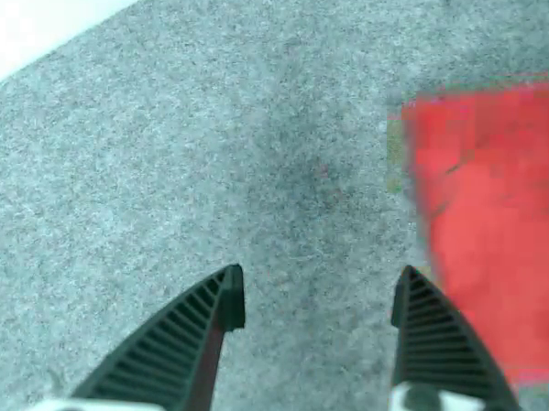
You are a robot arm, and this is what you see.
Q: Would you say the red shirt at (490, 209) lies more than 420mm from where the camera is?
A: No.
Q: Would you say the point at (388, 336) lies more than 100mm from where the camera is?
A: Yes.
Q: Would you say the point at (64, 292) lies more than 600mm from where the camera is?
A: No.
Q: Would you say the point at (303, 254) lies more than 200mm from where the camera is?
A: Yes.
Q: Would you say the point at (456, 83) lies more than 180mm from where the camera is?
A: Yes.
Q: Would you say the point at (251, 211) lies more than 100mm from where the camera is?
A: Yes.
